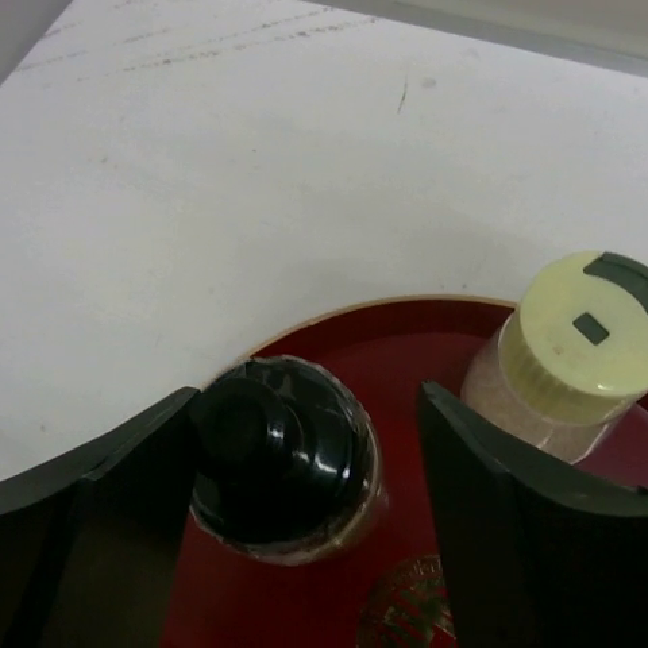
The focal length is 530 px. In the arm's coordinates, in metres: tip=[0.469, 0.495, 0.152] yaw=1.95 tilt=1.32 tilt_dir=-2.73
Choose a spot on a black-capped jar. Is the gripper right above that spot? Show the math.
Black-capped jar: at (285, 466)
Going straight down, the gripper lands at: (313, 406)
Error right in the picture ≈ -0.006 m
Error up in the picture ≈ -0.019 m
Picture right, in the arm's axes = (cos(yaw), sin(yaw)) = (cos(1.95), sin(1.95)) = (-0.370, 0.929)
Picture up, in the arm's axes = (-sin(yaw), cos(yaw)) = (-0.929, -0.370)
Move = error right × picture right + error up × picture up = -0.006 × (-0.370, 0.929) + (-0.019) × (-0.929, -0.370) = (0.020, 0.001) m
Target = tip + move = (0.469, 0.495) + (0.020, 0.001) = (0.489, 0.496) m
Distance to move = √(0.020² + 0.001²) = 0.02002 m
Lined up (within 0.02 m)? 0.02002 ≥ 0.02, so no
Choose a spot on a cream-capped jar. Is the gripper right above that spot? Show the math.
Cream-capped jar: at (581, 344)
Going straight down, the gripper lands at: (313, 406)
Error right in the picture ≈ 0.079 m
Error up in the picture ≈ 0.014 m
Picture right, in the arm's axes = (cos(yaw), sin(yaw)) = (cos(1.95), sin(1.95)) = (-0.370, 0.929)
Picture up, in the arm's axes = (-sin(yaw), cos(yaw)) = (-0.929, -0.370)
Move = error right × picture right + error up × picture up = 0.079 × (-0.370, 0.929) + 0.014 × (-0.929, -0.370) = (-0.042, 0.068) m
Target = tip + move = (0.469, 0.495) + (-0.042, 0.068) = (0.427, 0.563) m
Distance to move = √((-0.042)² + 0.068²) = 0.080 m
Lined up (within 0.02 m)? 0.080 ≥ 0.02, so no
